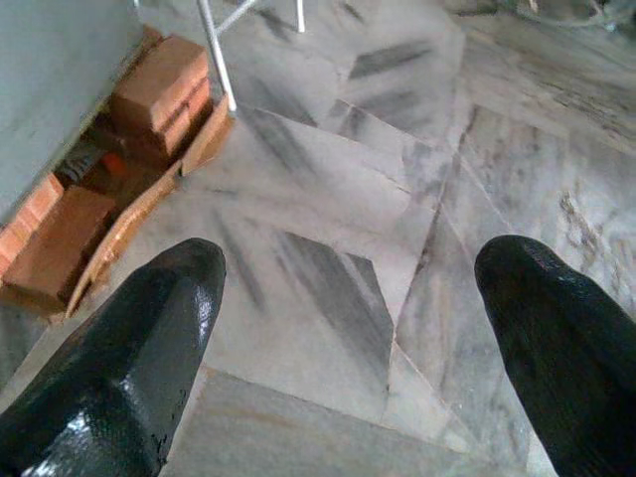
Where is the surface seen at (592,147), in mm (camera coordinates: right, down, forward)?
(841, -263, 1227)

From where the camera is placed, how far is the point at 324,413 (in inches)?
28.83

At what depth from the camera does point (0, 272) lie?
674mm

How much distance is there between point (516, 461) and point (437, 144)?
2.494ft

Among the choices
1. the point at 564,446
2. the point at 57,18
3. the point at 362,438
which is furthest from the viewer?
the point at 362,438

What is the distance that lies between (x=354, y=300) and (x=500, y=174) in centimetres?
57.4

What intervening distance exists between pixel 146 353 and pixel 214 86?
1032 millimetres

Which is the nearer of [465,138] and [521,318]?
[521,318]

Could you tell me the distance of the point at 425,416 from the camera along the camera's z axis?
76.0cm

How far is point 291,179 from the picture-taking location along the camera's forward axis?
0.960 metres

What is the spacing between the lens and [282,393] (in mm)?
735

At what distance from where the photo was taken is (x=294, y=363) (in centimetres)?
76.4

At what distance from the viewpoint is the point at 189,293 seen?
7.7cm

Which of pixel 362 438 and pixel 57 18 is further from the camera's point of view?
pixel 362 438

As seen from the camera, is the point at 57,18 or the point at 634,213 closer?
the point at 57,18

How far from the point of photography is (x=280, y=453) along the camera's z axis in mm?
691

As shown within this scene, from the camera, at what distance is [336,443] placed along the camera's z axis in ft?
2.338

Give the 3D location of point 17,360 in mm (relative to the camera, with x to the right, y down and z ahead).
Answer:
(-516, 217, 689)

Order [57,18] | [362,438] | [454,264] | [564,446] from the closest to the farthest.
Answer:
[564,446] → [57,18] → [362,438] → [454,264]

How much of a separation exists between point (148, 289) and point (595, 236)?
1.240 metres

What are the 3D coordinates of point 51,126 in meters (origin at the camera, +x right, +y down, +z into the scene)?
(-0.389, -0.156, 0.585)

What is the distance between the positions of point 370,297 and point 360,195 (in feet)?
0.845

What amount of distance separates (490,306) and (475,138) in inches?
45.75
